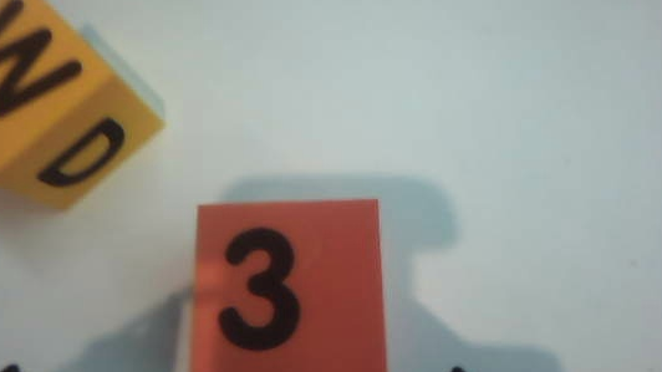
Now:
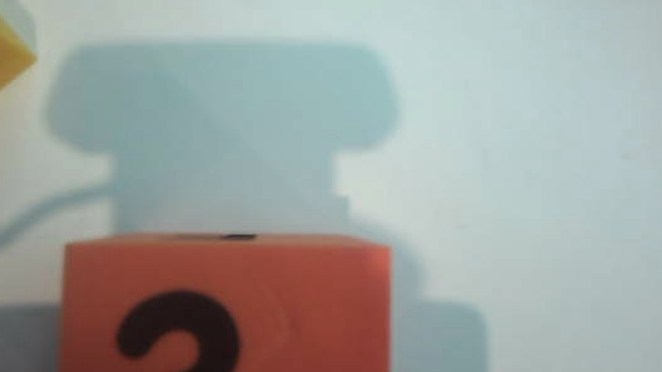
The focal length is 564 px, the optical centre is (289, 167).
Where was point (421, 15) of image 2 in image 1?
[408, 77]
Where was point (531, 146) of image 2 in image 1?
[492, 157]
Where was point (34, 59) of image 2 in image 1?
[164, 124]
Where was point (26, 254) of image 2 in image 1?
[158, 245]
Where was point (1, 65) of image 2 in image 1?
[146, 126]
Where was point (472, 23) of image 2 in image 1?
[443, 79]
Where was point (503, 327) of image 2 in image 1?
[482, 285]
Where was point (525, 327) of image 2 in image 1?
[499, 284]
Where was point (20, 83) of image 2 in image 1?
[155, 139]
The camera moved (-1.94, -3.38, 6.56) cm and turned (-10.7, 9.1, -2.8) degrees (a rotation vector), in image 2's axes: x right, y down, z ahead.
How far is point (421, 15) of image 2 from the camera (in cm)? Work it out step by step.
Same point in image 1: (408, 77)
Lens distortion: small
Corrected for the turn = (408, 77) rotated by (10.7, -9.1, 2.8) degrees = (327, -29)
Parallax in x = 327 - 421 = -94 px
Pixels from centre = 327 - 289 = 38 px
Depth = (focal length × move right - pixels from centre × move ahead) / parallax = (564 × (-1.94) - 38 × 6.56) / (-94) = (-1094.16 - 249.28) / (-94) = -1343.44 / (-94) = 14.3 cm
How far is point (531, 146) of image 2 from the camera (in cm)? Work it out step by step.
Same point in image 1: (492, 157)
Lens distortion: small
Corrected for the turn = (492, 157) rotated by (10.7, -9.1, 2.8) degrees = (401, 60)
Parallax in x = 401 - 531 = -130 px
Pixels from centre = 401 - 289 = 112 px
Depth = (focal length × move right - pixels from centre × move ahead) / parallax = (564 × (-1.94) - 112 × 6.56) / (-130) = (-1094.16 - 734.72) / (-130) = -1828.88 / (-130) = 14.1 cm
